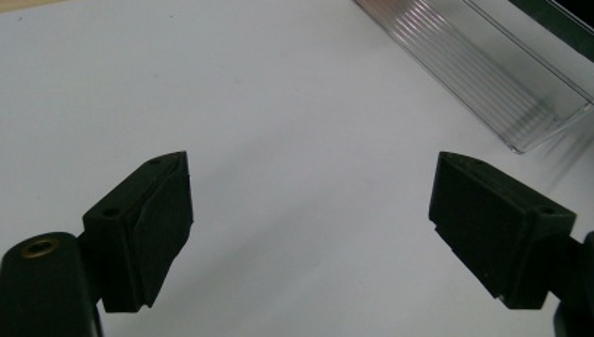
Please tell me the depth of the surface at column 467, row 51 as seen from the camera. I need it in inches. 14.2 inches.
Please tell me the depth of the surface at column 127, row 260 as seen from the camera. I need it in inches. 2.6 inches.
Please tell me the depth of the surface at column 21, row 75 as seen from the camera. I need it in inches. 8.9 inches.
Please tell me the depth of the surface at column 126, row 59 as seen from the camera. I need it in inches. 10.0 inches.
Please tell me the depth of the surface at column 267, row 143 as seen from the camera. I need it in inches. 9.6 inches.
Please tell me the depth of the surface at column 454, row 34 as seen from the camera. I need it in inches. 14.7 inches.
